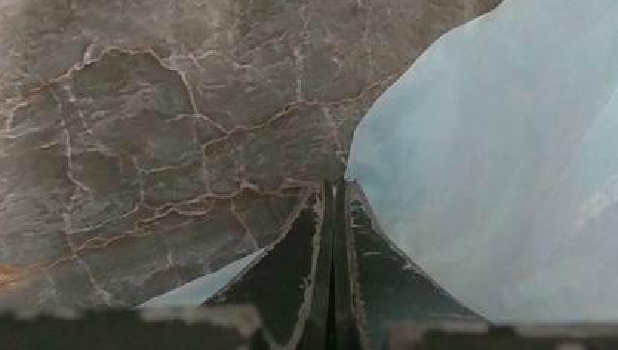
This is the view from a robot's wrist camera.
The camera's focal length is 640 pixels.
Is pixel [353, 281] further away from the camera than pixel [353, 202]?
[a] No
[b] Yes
[a]
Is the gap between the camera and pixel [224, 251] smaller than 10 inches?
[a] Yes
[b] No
[a]
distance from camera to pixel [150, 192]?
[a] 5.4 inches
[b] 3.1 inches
[a]
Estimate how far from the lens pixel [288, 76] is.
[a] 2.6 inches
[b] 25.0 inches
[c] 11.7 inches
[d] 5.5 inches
[d]
